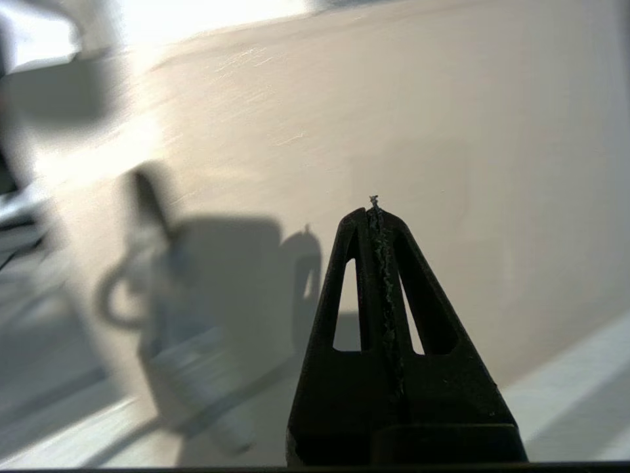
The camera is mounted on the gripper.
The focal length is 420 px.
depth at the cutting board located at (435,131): 10 inches
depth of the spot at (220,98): 8 inches
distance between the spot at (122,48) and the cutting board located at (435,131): 7 inches
